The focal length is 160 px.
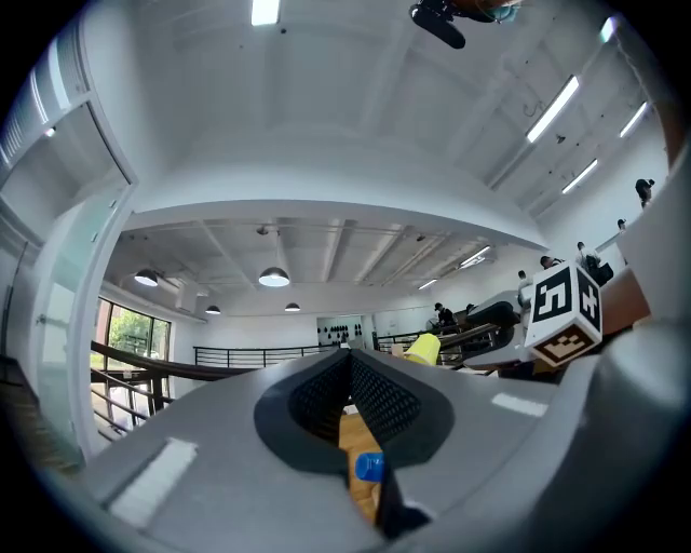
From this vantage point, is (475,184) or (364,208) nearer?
(364,208)

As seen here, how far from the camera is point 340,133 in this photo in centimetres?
181.3

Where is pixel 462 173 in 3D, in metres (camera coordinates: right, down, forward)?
(2.079, -1.774, 2.290)

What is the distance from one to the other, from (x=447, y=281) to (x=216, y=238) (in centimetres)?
813.6

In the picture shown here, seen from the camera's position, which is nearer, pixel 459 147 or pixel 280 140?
pixel 280 140

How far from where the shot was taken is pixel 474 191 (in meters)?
2.10

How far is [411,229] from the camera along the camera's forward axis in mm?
3739

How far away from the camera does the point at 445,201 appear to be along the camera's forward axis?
5.515ft

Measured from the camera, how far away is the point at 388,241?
4317 millimetres

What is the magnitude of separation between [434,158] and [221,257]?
541.8 centimetres

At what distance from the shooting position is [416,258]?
5171 millimetres

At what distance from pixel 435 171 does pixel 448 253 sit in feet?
12.95

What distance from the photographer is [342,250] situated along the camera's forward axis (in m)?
4.80

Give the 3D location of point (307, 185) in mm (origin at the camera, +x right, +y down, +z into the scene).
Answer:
(-340, -739, 1269)

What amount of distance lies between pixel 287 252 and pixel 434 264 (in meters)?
5.18

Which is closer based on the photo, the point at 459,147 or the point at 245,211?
the point at 245,211

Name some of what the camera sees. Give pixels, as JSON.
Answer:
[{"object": "blue cup", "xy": [369, 467]}]

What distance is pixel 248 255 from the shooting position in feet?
13.31
